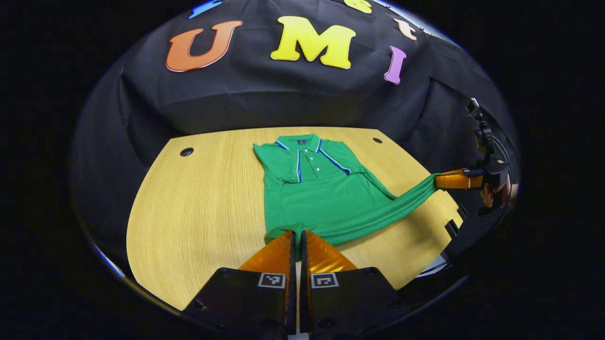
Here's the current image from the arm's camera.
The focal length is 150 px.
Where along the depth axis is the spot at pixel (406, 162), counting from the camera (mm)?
546 mm.
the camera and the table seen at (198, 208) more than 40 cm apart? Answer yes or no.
No.
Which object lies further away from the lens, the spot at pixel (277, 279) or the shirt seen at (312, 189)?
The shirt seen at (312, 189).
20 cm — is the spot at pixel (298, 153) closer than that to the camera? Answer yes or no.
No.
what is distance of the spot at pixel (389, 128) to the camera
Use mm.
812 mm.
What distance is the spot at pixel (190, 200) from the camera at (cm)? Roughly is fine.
27 cm.
